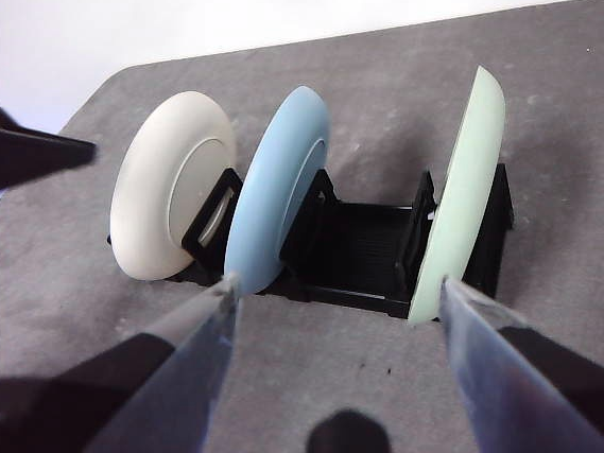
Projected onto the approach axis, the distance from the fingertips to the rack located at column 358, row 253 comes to 12 inches.
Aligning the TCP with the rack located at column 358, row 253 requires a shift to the right.
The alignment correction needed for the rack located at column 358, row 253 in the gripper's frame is 1 inch to the right and 6 inches down.
